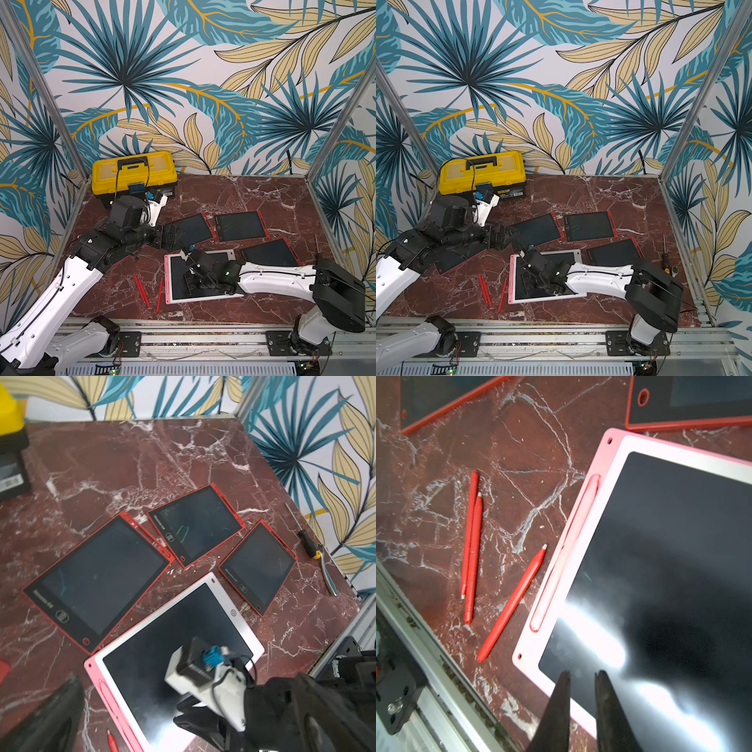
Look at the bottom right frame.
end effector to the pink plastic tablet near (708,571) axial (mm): 48
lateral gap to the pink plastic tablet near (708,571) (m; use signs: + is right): 0.075
